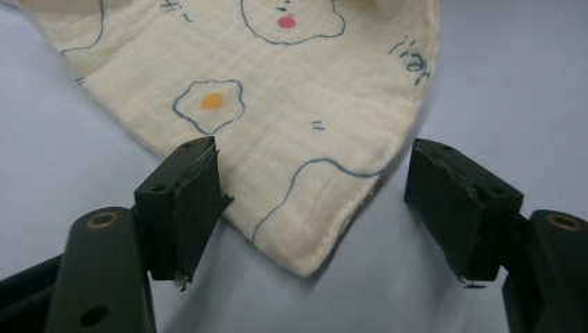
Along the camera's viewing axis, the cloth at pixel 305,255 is 9.6 centimeters out.
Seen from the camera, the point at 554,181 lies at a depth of 11.0 centimeters.
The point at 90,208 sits 10.6 centimeters from the camera.
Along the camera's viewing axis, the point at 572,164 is 11.3 centimeters out.
